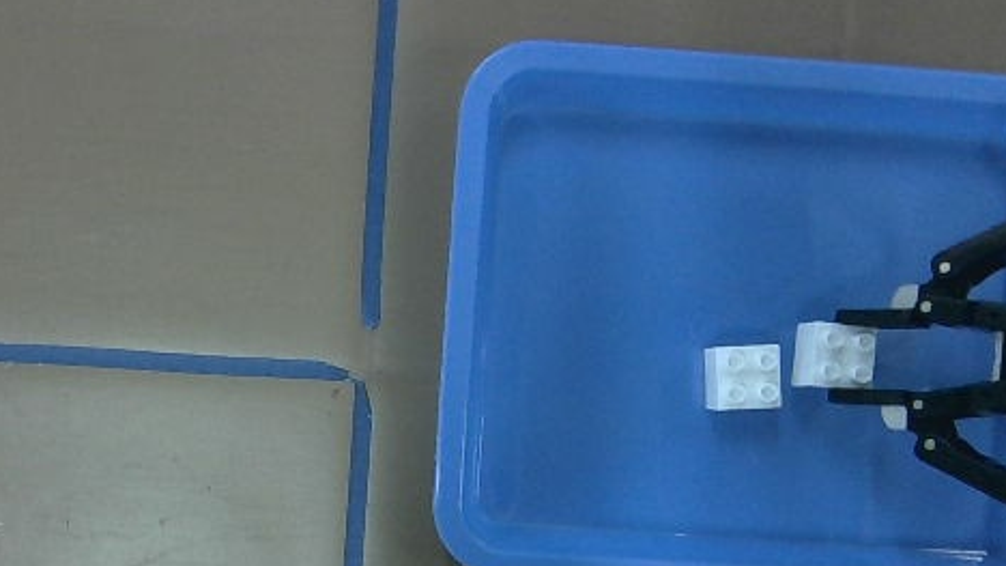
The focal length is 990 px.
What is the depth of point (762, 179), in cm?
51.5
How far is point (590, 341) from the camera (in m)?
0.518
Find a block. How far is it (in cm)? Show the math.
Location: (740, 373)
Endpoints: (706, 377), (779, 377)
Apparent span = 779 - 706 = 73 px
Real span ≈ 3.6 cm
Distance = focal length * real span / apparent span = 990 * 3.6 / 73 = 48.8 cm
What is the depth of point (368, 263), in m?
0.521
